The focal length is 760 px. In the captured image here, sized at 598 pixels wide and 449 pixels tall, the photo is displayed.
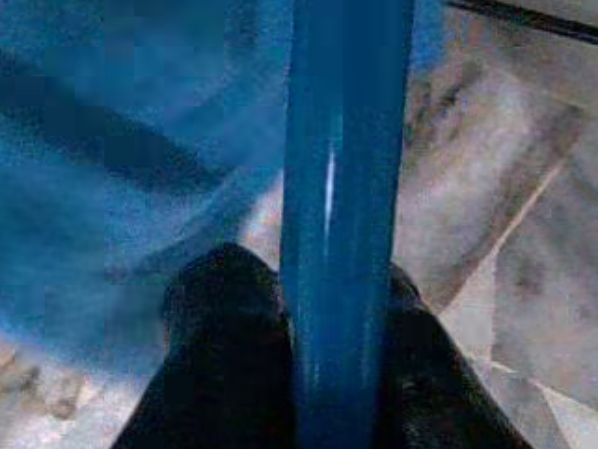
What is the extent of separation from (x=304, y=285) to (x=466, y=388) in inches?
0.75

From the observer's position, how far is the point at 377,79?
62 mm

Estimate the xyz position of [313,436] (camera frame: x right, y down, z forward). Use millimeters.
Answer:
(1, 18, 63)

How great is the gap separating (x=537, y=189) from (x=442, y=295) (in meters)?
0.15

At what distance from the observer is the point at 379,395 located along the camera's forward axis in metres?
0.07

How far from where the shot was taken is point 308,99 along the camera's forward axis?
0.06m

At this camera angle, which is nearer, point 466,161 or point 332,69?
point 332,69

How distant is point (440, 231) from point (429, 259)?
0.104 feet

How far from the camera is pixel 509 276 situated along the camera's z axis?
771mm

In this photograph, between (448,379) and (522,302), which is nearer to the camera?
(448,379)

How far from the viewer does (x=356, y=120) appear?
6.2cm

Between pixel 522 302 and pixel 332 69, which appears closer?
pixel 332 69

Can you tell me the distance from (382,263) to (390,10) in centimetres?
2.0

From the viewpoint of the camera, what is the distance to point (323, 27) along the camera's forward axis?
0.06 meters

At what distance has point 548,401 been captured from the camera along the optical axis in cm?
74.3

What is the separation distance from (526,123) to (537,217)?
102mm

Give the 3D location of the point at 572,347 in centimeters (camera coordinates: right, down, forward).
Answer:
(26.4, 12.0, 76.0)

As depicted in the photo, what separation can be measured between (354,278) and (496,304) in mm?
728

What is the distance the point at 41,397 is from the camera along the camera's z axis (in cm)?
69.2

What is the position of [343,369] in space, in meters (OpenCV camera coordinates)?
(0.004, 0.012, 0.063)

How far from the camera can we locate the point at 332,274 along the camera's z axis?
0.201ft
